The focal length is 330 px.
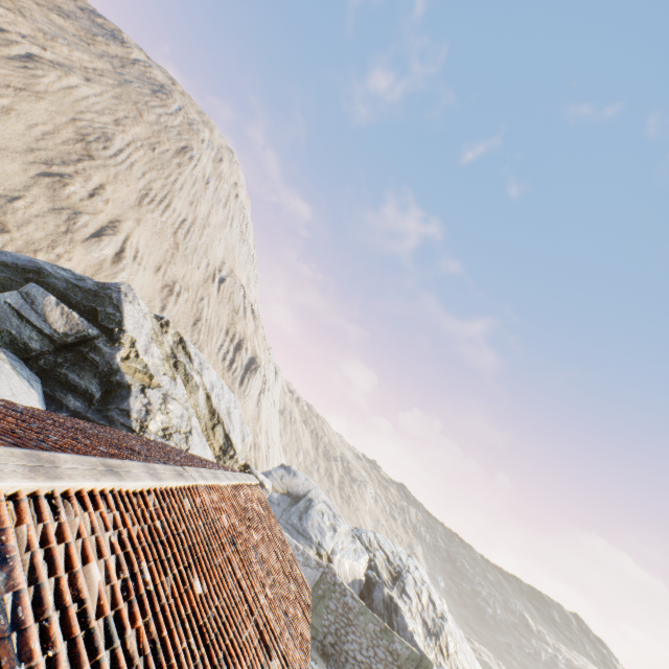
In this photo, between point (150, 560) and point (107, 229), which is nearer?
point (150, 560)

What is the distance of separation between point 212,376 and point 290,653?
16037mm

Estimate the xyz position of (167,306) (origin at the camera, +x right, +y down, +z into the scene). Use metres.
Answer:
(-18.88, -3.14, 37.88)

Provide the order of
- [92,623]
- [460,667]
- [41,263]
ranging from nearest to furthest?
1. [92,623]
2. [41,263]
3. [460,667]

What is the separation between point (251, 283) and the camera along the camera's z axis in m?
75.2

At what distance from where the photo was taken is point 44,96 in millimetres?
33688

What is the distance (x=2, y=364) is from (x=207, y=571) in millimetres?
11980

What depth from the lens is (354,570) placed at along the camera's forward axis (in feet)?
70.2

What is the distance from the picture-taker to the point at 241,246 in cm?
7188

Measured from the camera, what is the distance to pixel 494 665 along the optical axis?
79.2m

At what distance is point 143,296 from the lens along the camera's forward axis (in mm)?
35188

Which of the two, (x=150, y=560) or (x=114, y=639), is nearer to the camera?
(x=114, y=639)

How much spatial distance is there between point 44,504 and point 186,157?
2489 inches

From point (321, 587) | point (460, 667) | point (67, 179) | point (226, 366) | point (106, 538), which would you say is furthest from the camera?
point (226, 366)

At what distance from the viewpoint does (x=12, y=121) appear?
29281 millimetres

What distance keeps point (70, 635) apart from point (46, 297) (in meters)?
15.3

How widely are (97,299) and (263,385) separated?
35166 mm

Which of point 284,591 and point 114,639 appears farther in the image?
point 284,591

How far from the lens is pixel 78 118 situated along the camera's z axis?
37062 mm

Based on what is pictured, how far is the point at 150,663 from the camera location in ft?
9.42

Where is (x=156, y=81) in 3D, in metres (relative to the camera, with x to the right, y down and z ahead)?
(-31.85, -45.30, 59.78)

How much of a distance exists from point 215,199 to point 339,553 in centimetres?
6034

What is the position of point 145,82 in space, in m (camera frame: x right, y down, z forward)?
(-31.38, -41.98, 55.62)
